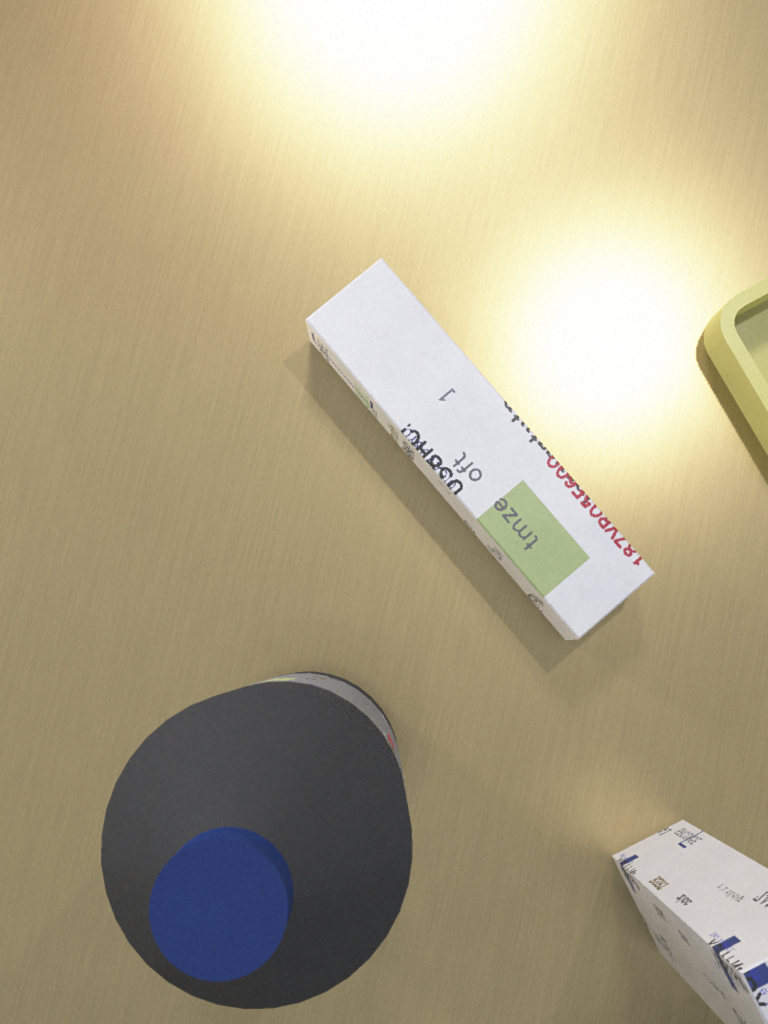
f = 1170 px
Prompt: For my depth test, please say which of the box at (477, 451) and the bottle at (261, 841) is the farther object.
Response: the box

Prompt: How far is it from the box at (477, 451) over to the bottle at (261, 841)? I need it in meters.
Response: 0.301 m

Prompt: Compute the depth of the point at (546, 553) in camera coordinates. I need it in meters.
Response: 0.533 m

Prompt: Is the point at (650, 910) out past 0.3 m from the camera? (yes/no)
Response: yes

